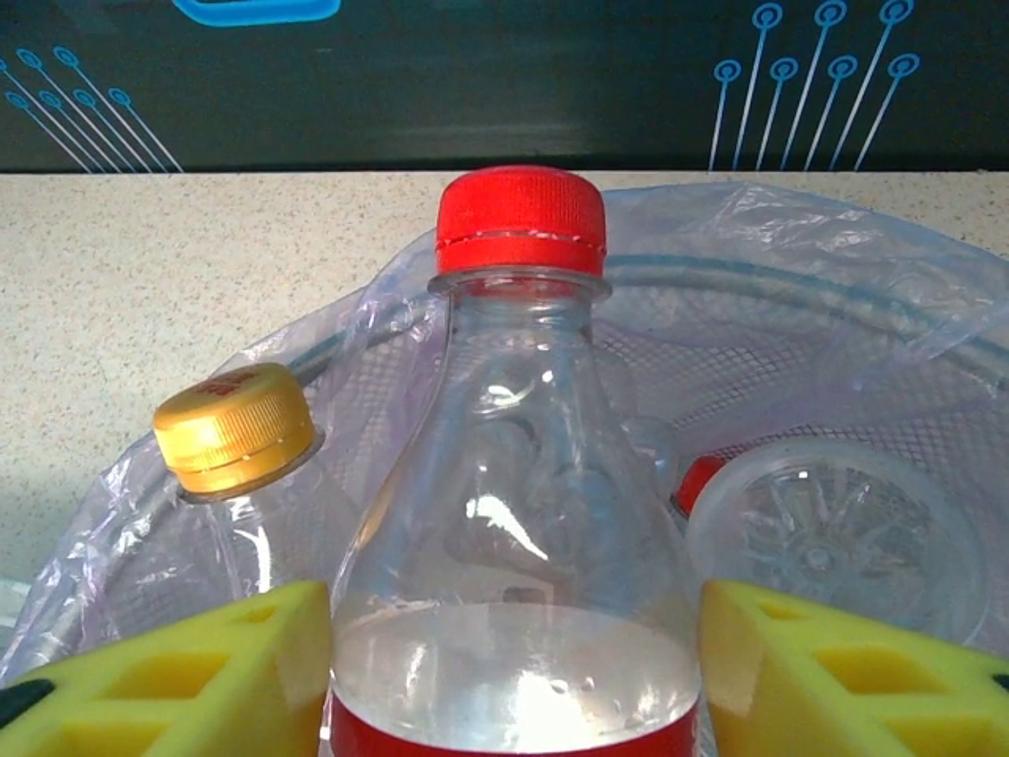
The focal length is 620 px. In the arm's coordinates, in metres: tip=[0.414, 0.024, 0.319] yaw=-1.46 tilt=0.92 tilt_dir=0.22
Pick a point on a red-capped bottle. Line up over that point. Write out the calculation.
Red-capped bottle: pixel (516, 611)
Spot straight below the gripper: (516, 614)
Offset right in the picture ≈ 0.000 m
Offset up in the picture ≈ 0.000 m
Picture right, in the arm's axes = (cos(yaw), sin(yaw)) = (cos(-1.46), sin(-1.46)) = (0.111, -0.994)
Picture up, in the arm's axes = (-sin(yaw), cos(yaw)) = (0.994, 0.111)
Move = offset right · picture right + offset up · picture up = 0.000 · (0.111, -0.994) + 0.000 · (0.994, 0.111) = (0.000, 0.000) m
Target = tip + move = (0.414, 0.024) + (0.000, 0.000) = (0.414, 0.024) m
Distance to move = √(0.000² + 0.000²) = 0.000 m
Lined up to begin with (within 0.02 m)? 0.000 < 0.02, so yes
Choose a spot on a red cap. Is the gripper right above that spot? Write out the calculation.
Red cap: pixel (510, 213)
Spot straight below the gripper: (516, 614)
Offset right in the picture ≈ 0.002 m
Offset up in the picture ≈ 0.058 m
Picture right, in the arm's axes = (cos(yaw), sin(yaw)) = (cos(-1.46), sin(-1.46)) = (0.111, -0.994)
Picture up, in the arm's axes = (-sin(yaw), cos(yaw)) = (0.994, 0.111)
Move = offset right · picture right + offset up · picture up = 0.002 · (0.111, -0.994) + 0.058 · (0.994, 0.111) = (0.058, 0.004) m
Target = tip + move = (0.414, 0.024) + (0.058, 0.004) = (0.472, 0.028) m
Distance to move = √(0.058² + 0.004²) = 0.058 m
Lined up (within 0.02 m)? 0.058 ≥ 0.02, so no
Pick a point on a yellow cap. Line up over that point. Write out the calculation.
Yellow cap: pixel (229, 432)
Spot straight below the gripper: (516, 614)
Offset right in the picture ≈ -0.058 m
Offset up in the picture ≈ 0.036 m
Picture right, in the arm's axes = (cos(yaw), sin(yaw)) = (cos(-1.46), sin(-1.46)) = (0.111, -0.994)
Picture up, in the arm's axes = (-sin(yaw), cos(yaw)) = (0.994, 0.111)
Move = offset right · picture right + offset up · picture up = -0.058 · (0.111, -0.994) + 0.036 · (0.994, 0.111) = (0.029, 0.062) m
Target = tip + move = (0.414, 0.024) + (0.029, 0.062) = (0.443, 0.086) m
Distance to move = √(0.029² + 0.062²) = 0.068 m
Lined up to begin with (within 0.02 m)? 0.068 ≥ 0.02, so no
